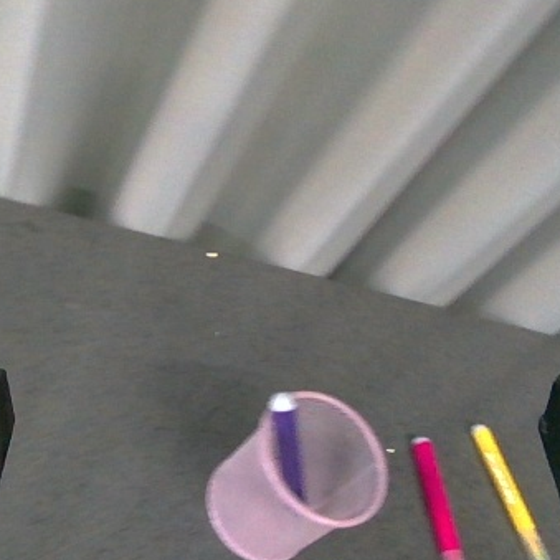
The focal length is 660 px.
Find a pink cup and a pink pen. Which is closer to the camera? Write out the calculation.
Pink cup: at (261, 521), depth: about 41.4 cm
Pink pen: at (448, 542), depth: about 51.8 cm
Compare the depths: 41.4 < 51.8
Closer to the camera: pink cup
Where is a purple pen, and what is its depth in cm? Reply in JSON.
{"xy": [283, 405], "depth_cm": 40.4}
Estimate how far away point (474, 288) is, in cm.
75.6
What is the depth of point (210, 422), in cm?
51.3
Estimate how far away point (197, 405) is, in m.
0.517
